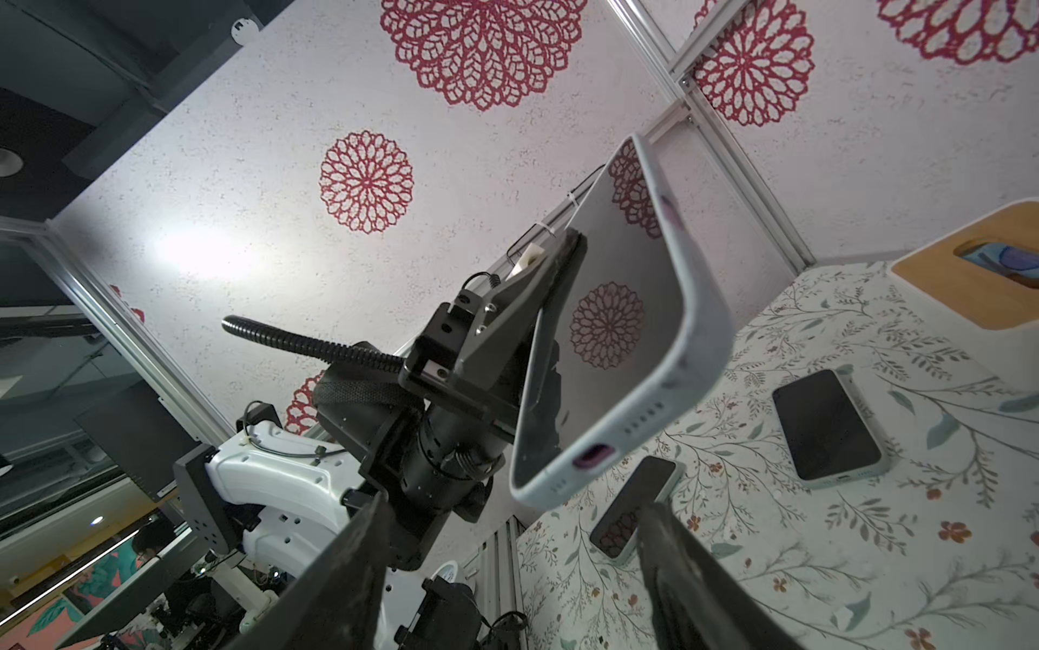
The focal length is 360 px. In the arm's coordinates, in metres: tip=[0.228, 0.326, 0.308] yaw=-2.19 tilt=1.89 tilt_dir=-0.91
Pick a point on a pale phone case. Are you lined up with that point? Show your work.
Pale phone case: pixel (645, 415)
Spot straight below the gripper: below the picture
Gap right in the picture: about 0.040 m
Gap up in the picture: about -0.028 m (measured parallel to the ground, though from here the point appears above the landing spot)
Picture right, in the arm's axes = (cos(yaw), sin(yaw)) = (cos(-2.19), sin(-2.19)) = (-0.580, -0.814)
Picture up, in the arm's axes = (-sin(yaw), cos(yaw)) = (0.814, -0.580)
Move = gap right * picture right + gap up * picture up = 0.040 * (-0.580, -0.814) + (-0.028) * (0.814, -0.580) = (-0.046, -0.016) m
Target = tip + move = (0.228, 0.326) + (-0.046, -0.016) = (0.182, 0.310) m
Distance to move = sqrt((-0.046)^2 + (-0.016)^2) = 0.049 m
Lined up (within 0.02 m)? 0.049 >= 0.02, so no
